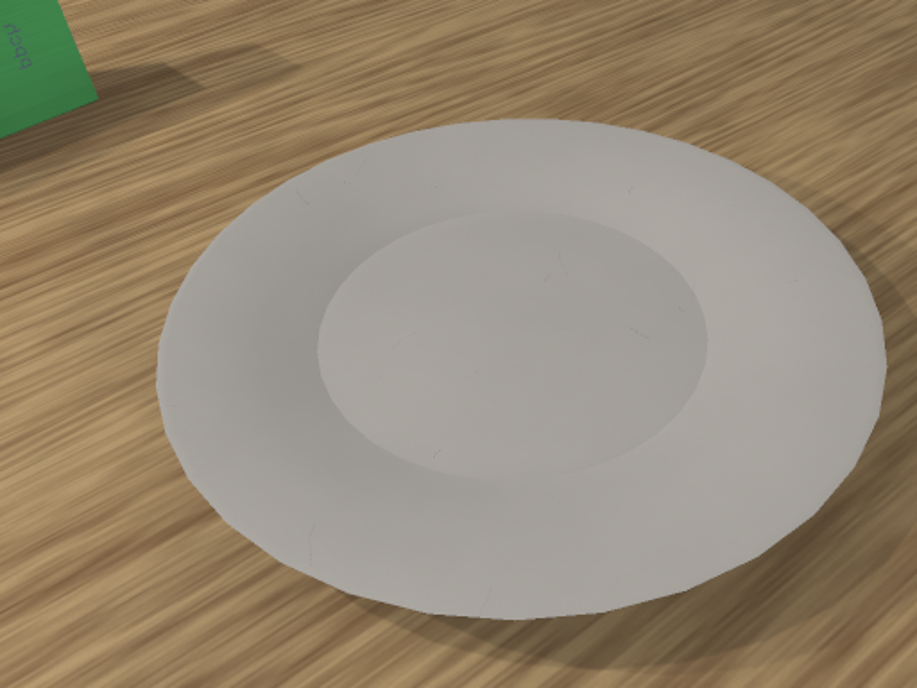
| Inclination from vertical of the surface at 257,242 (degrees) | 73 |
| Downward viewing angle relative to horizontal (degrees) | 44 |
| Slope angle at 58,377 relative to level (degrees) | 0 |
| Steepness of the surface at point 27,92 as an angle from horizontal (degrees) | 90 |
